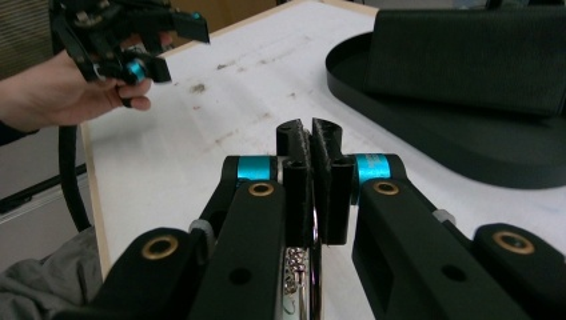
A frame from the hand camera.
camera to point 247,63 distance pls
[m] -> About 0.477 metres.
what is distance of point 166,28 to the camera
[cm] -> It's about 29.2 centimetres away.
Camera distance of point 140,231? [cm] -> Depth: 26.9 centimetres.
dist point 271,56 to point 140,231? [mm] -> Best guess: 339 millimetres.
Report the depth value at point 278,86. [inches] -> Around 16.1 inches.
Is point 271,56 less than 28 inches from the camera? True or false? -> True
